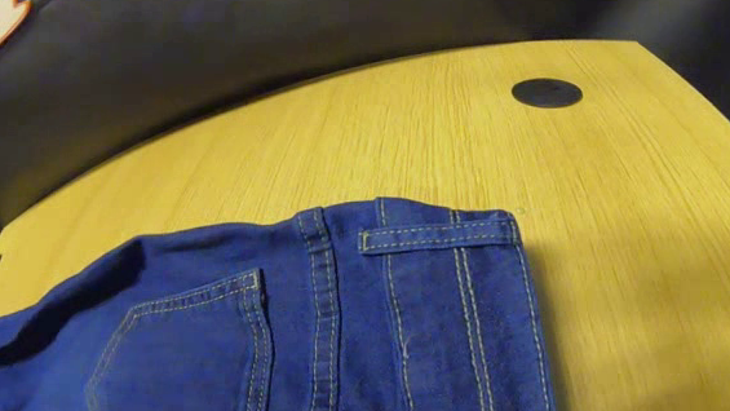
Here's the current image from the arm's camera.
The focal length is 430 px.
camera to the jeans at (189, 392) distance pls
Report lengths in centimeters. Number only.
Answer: 14.2
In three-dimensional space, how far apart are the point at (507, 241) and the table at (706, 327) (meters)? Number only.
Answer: 0.086
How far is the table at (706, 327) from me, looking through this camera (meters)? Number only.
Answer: 0.109
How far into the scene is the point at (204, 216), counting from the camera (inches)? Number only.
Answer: 10.0
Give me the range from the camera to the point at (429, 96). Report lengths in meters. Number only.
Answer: 0.271
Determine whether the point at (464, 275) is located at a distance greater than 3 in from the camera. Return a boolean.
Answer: true
